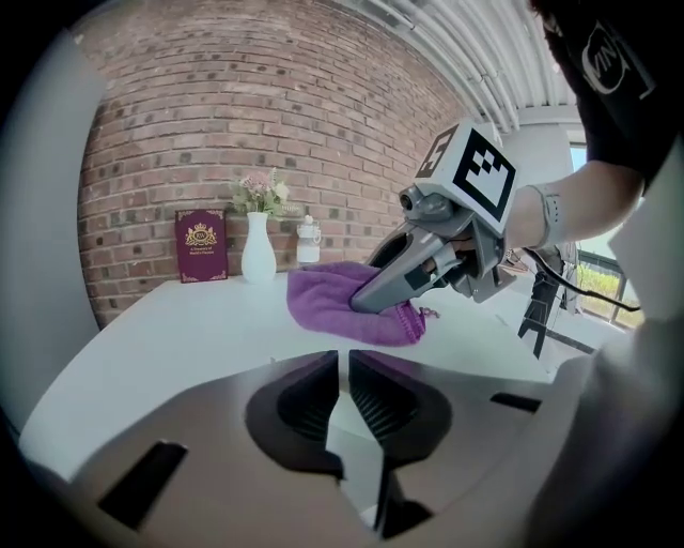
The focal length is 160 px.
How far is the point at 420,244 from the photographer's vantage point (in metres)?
0.122

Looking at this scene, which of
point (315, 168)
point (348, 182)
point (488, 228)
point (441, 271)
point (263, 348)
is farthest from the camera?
point (348, 182)

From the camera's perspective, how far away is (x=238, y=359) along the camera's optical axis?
16.9 centimetres

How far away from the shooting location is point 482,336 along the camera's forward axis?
8.92 inches

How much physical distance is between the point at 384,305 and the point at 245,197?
1.489ft

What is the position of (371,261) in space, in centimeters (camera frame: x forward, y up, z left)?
(18.5, 1.2, -3.6)

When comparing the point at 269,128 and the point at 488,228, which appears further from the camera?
the point at 269,128

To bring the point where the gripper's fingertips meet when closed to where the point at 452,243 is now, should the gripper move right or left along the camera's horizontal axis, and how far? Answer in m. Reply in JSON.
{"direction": "right", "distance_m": 0.084}

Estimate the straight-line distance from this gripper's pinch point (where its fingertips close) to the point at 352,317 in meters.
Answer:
0.047

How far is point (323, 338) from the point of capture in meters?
0.232

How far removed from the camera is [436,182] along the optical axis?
9.3cm

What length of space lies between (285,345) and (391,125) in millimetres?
1035

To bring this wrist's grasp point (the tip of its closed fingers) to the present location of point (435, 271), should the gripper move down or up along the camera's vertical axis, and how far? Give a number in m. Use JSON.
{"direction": "up", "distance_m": 0.054}

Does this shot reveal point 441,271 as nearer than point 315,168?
Yes

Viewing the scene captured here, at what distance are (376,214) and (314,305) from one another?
0.686 metres

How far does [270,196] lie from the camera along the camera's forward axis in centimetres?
38.4

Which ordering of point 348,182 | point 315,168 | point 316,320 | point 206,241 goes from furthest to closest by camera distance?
point 348,182
point 315,168
point 206,241
point 316,320

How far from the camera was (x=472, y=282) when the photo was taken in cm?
13.2

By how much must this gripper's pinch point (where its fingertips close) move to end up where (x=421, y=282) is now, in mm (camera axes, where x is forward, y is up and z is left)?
(13, 45, -58)

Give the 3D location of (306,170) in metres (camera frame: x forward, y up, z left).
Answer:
(0.538, 0.379, 0.130)

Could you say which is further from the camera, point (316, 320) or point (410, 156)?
point (410, 156)

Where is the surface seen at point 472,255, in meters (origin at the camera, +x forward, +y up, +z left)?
(0.123, 0.015, -0.121)

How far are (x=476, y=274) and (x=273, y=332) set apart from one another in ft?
0.891

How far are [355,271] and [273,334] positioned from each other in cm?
16.8

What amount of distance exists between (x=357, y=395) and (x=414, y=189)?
17.8 cm

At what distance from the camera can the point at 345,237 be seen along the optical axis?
0.690 meters

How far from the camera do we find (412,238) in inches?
5.51
